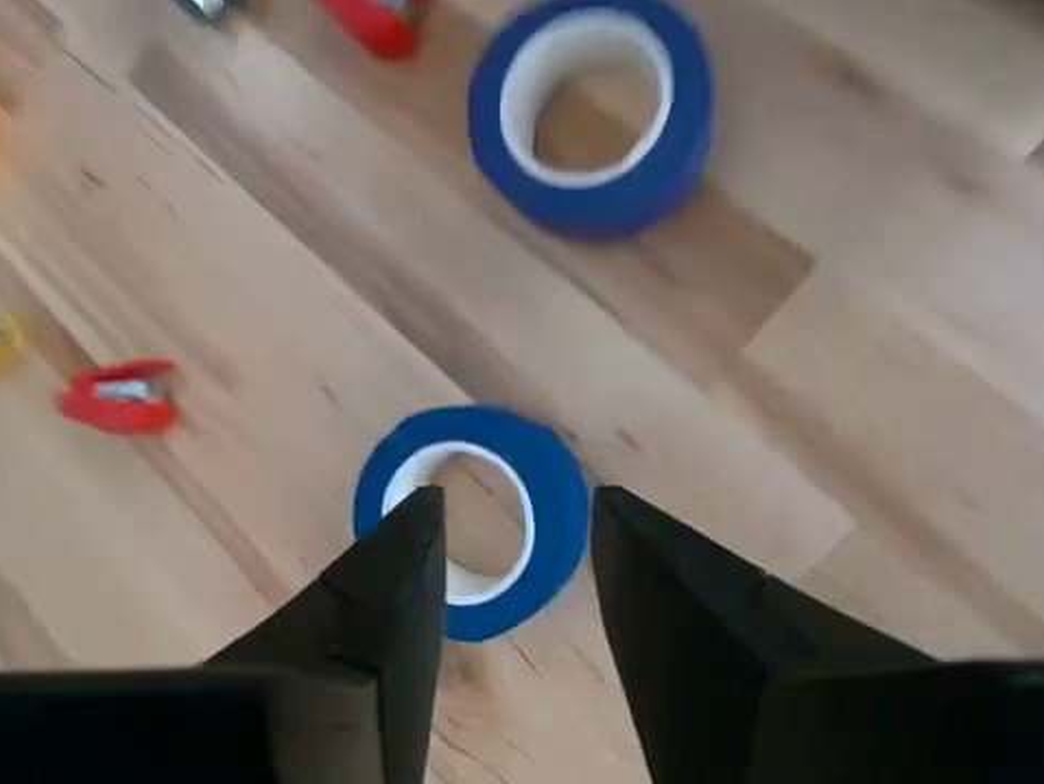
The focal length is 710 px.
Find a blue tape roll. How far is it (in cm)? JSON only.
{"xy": [571, 33], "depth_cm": 17.6}
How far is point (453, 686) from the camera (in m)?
0.212
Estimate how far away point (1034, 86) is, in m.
0.162
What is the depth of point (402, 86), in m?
0.219
